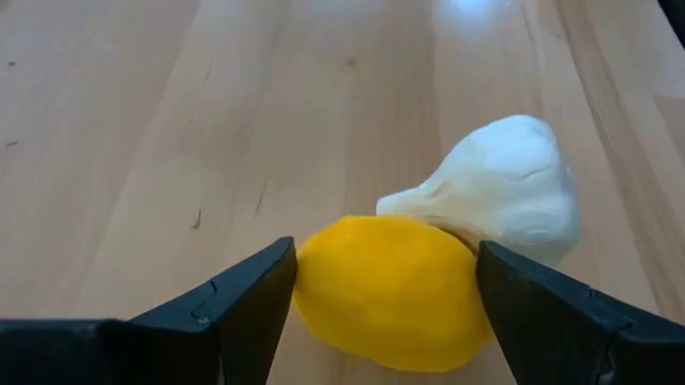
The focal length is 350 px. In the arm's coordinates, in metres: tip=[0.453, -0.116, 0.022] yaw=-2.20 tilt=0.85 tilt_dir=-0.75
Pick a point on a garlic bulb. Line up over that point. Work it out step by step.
Garlic bulb: at (495, 203)
Going straight down, the gripper lands at: (377, 256)
Error right in the image: about 0.037 m
Error up in the image: about 0.016 m
Image right, in the arm's axes = (cos(yaw), sin(yaw)) = (cos(-2.20), sin(-2.20)) = (-0.589, -0.808)
Image up, in the arm's axes = (-sin(yaw), cos(yaw)) = (0.808, -0.589)
Move = error right * image right + error up * image up = 0.037 * (-0.589, -0.808) + 0.016 * (0.808, -0.589) = (-0.009, -0.039) m
Goal = tip + move = (0.453, -0.116) + (-0.009, -0.039) = (0.444, -0.155) m
Length of the move = sqrt((-0.009)^2 + (-0.039)^2) = 0.040 m
Already lined up (within 0.02 m)? 0.040 >= 0.02, so no
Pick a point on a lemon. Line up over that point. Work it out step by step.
Lemon: at (387, 289)
Going straight down, the gripper lands at: (377, 256)
Error right in the image: about 0.002 m
Error up in the image: about -0.012 m
Image right, in the arm's axes = (cos(yaw), sin(yaw)) = (cos(-2.20), sin(-2.20)) = (-0.589, -0.808)
Image up, in the arm's axes = (-sin(yaw), cos(yaw)) = (0.808, -0.589)
Move = error right * image right + error up * image up = 0.002 * (-0.589, -0.808) + (-0.012) * (0.808, -0.589) = (-0.011, 0.005) m
Goal = tip + move = (0.453, -0.116) + (-0.011, 0.005) = (0.442, -0.111) m
Length of the move = sqrt((-0.011)^2 + 0.005^2) = 0.012 m
Already lined up (within 0.02 m)? 0.012 < 0.02, so yes
